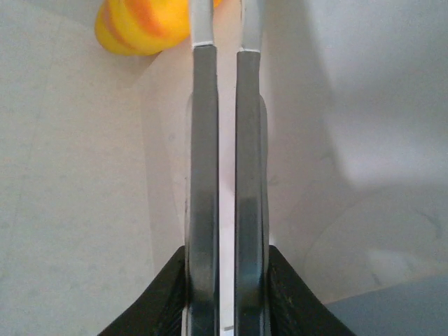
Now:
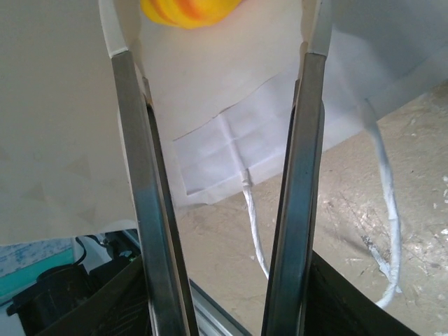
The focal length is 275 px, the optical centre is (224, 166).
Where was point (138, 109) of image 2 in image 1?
moved
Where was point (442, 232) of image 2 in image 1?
out of view
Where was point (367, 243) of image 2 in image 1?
out of view
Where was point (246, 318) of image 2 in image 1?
out of view
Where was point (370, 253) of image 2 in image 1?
out of view
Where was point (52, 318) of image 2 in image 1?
out of view
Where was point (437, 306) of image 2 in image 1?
out of view
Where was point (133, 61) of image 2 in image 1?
moved
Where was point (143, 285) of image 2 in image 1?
on the gripper
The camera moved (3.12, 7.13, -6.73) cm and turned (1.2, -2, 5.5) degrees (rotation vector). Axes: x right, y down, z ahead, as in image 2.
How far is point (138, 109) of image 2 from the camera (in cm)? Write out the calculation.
In image 1: it moved, so can't triangulate
Depth by eye ~ 8.6 cm
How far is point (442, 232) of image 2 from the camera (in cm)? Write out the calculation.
In image 1: out of view, so can't triangulate
Depth by eye ~ 14.5 cm
